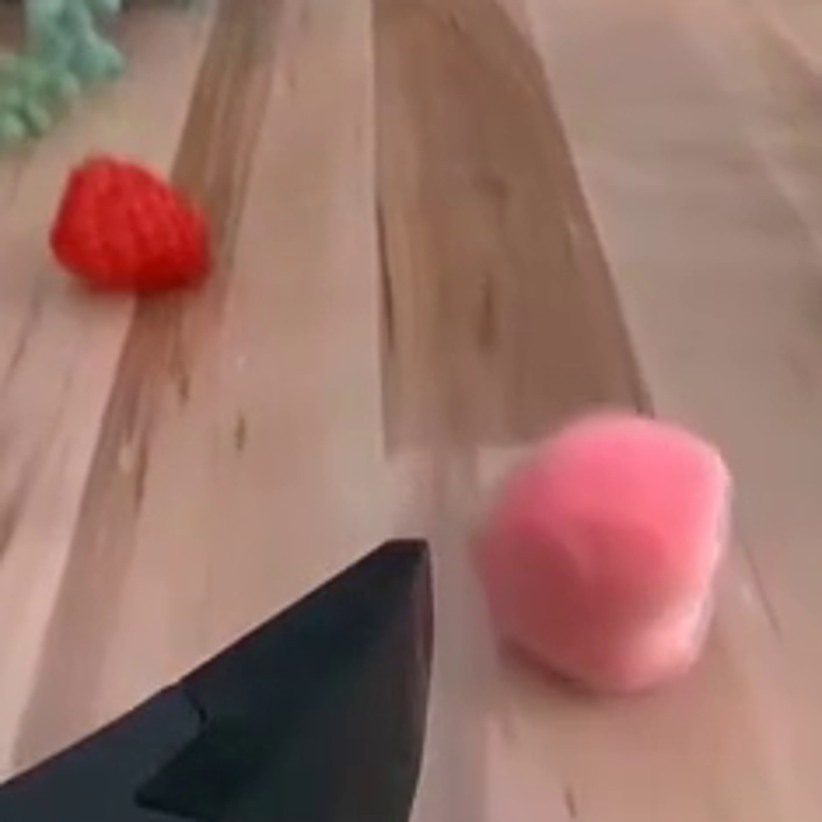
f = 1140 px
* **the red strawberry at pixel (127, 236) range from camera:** 20 centimeters
